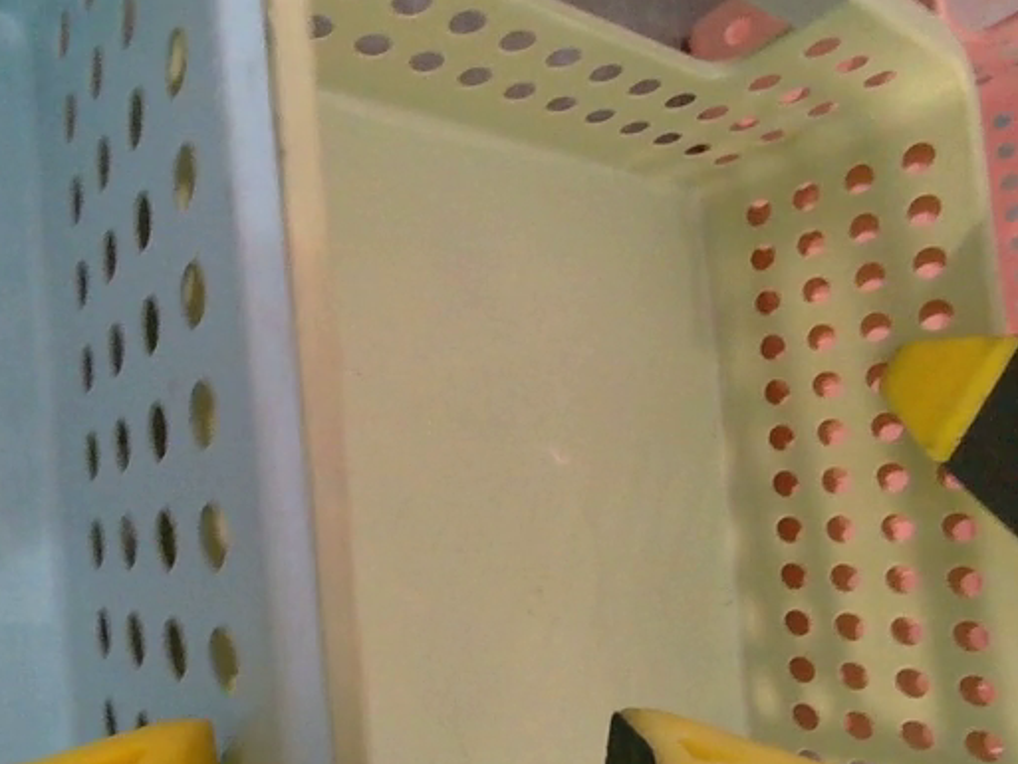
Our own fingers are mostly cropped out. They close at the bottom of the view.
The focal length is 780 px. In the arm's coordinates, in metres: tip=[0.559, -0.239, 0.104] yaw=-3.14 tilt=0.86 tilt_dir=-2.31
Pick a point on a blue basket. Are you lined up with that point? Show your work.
Blue basket: pixel (155, 382)
Going straight down, the gripper lands at: (169, 683)
Gap right in the picture ~ -0.023 m
Gap up in the picture ~ 0.048 m
Picture right, in the arm's axes = (cos(yaw), sin(yaw)) = (cos(-3.14), sin(-3.14)) = (-1.000, -0.002)
Picture up, in the arm's axes = (-sin(yaw), cos(yaw)) = (0.002, -1.000)
Move = gap right * picture right + gap up * picture up = -0.023 * (-1.000, -0.002) + 0.048 * (0.002, -1.000) = (0.023, -0.048) m
Goal = tip + move = (0.559, -0.239) + (0.023, -0.048) = (0.582, -0.287) m
Length of the move = sqrt(0.023**2 + (-0.048)**2) = 0.053 m
Lined up (within 0.02 m)? 0.053 >= 0.02, so no
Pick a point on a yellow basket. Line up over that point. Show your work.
Yellow basket: pixel (530, 483)
Going straight down, the gripper lands at: (169, 683)
Gap right in the picture ~ 0.097 m
Gap up in the picture ~ 0.046 m
Picture right, in the arm's axes = (cos(yaw), sin(yaw)) = (cos(-3.14), sin(-3.14)) = (-1.000, -0.002)
Picture up, in the arm's axes = (-sin(yaw), cos(yaw)) = (0.002, -1.000)
Move = gap right * picture right + gap up * picture up = 0.097 * (-1.000, -0.002) + 0.046 * (0.002, -1.000) = (-0.097, -0.046) m
Goal = tip + move = (0.559, -0.239) + (-0.097, -0.046) = (0.462, -0.285) m
Length of the move = sqrt((-0.097)**2 + (-0.046)**2) = 0.107 m
Lined up before moving (within 0.02 m)? 0.107 >= 0.02, so no
